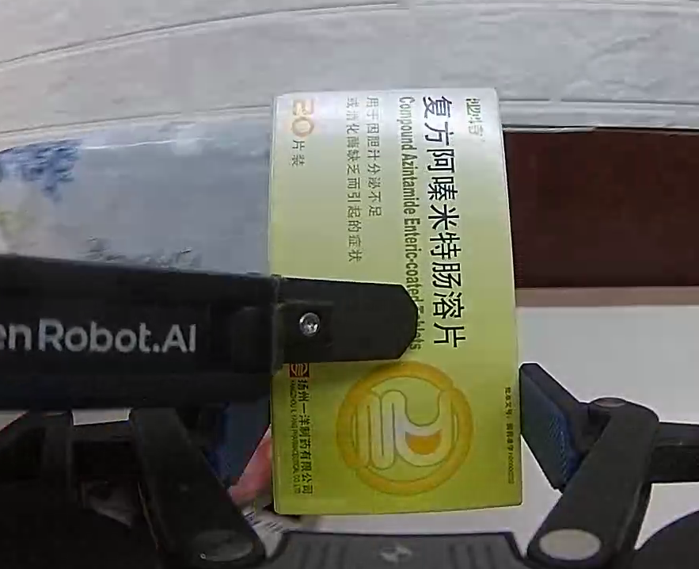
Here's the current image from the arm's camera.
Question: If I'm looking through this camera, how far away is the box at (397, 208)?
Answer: Estimated at 128 mm.

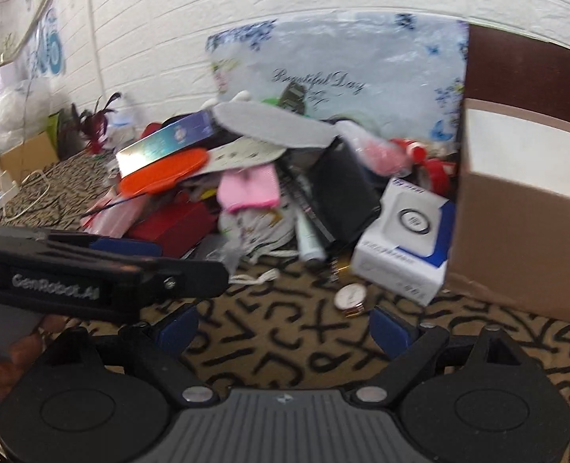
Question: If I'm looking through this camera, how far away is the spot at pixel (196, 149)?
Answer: Estimated at 344 mm.

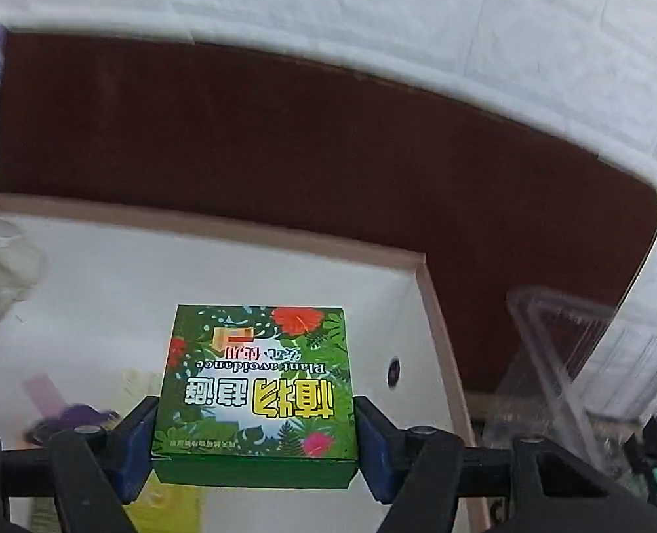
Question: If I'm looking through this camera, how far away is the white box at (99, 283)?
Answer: Estimated at 310 mm.

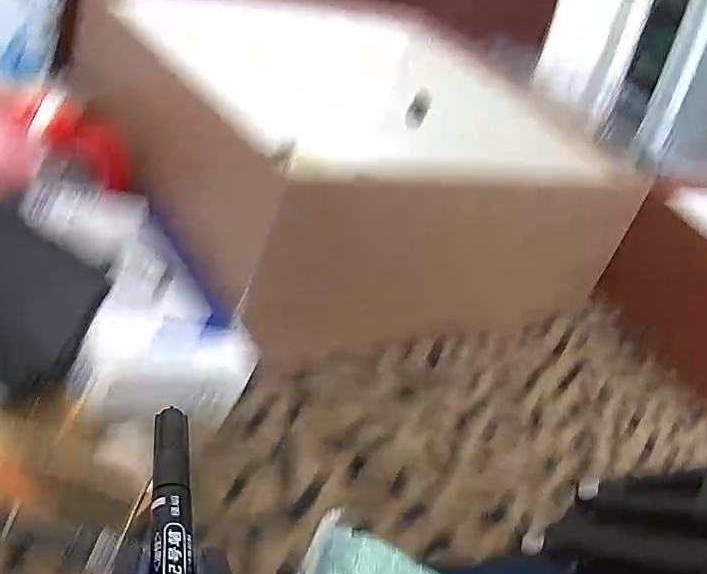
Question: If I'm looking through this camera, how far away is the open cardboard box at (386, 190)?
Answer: Estimated at 318 mm.

